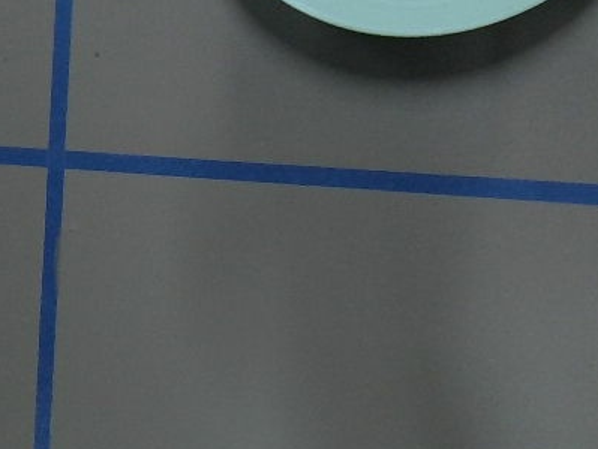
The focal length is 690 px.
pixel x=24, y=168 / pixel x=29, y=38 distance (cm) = 7.1
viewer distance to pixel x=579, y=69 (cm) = 32.8
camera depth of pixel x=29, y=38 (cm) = 38.3
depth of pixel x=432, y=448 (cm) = 34.8
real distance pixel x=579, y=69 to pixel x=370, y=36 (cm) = 10.1
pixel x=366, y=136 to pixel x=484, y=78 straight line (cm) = 6.3
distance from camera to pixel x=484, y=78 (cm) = 33.6
